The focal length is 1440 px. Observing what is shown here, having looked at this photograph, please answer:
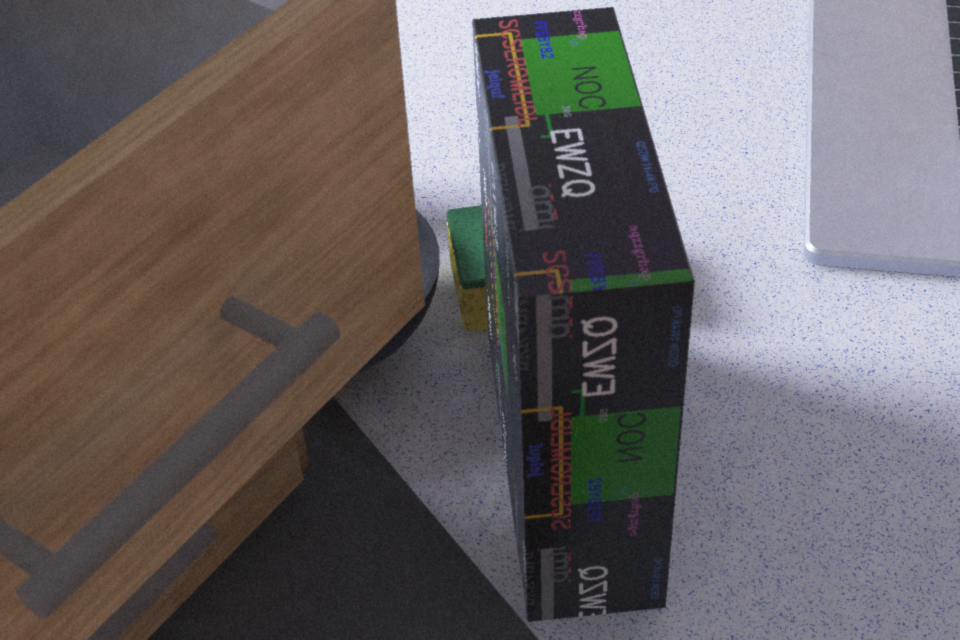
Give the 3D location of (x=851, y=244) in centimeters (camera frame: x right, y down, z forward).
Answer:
(20.6, -4.2, 79.7)

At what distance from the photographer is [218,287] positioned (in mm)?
427

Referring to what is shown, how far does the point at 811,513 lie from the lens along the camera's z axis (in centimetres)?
68.2

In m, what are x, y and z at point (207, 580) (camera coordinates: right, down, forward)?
(-0.126, 0.121, 0.666)

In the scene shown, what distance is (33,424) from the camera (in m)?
0.38

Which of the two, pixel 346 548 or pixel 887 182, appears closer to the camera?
pixel 346 548

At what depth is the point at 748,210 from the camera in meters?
0.84

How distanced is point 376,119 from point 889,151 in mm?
480

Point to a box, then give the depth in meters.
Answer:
(581, 310), 0.510 meters

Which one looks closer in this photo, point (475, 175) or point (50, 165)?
point (50, 165)

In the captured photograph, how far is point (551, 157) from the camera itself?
0.56 metres

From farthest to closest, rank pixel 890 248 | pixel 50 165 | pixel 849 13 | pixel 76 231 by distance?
pixel 849 13
pixel 890 248
pixel 50 165
pixel 76 231

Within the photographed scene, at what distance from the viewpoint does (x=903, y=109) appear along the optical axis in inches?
34.71

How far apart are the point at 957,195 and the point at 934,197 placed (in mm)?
13

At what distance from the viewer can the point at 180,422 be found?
43.8cm

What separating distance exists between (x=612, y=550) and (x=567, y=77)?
20.0cm

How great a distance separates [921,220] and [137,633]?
1.570 feet

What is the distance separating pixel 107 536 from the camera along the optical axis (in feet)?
1.22
